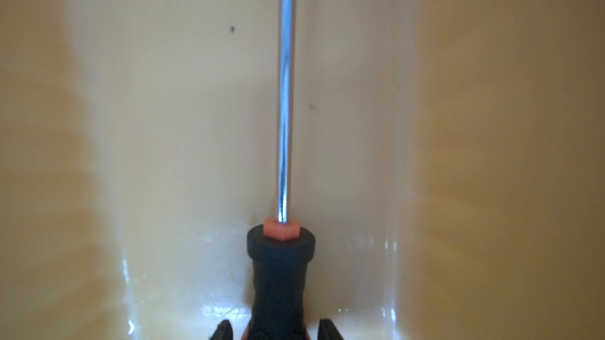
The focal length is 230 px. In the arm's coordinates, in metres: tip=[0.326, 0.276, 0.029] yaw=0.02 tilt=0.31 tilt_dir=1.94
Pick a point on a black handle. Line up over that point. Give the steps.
Black handle: pixel (278, 286)
Spot straight below the gripper: (278, 326)
Offset right in the picture ≈ 0.000 m
Offset up in the picture ≈ 0.022 m
Picture right, in the arm's axes = (cos(yaw), sin(yaw)) = (cos(0.02), sin(0.02)) = (1.000, 0.020)
Picture up, in the arm's axes = (-sin(yaw), cos(yaw)) = (-0.020, 1.000)
Move = offset right × picture right + offset up × picture up = 0.000 × (1.000, 0.020) + 0.022 × (-0.020, 1.000) = (0.000, 0.022) m
New position = tip + move = (0.326, 0.276) + (0.000, 0.022) = (0.326, 0.298) m
Distance to move = √(0.000² + 0.022²) = 0.022 m
Lined up before the move (within 0.02 m)? 0.022 ≥ 0.02, so no
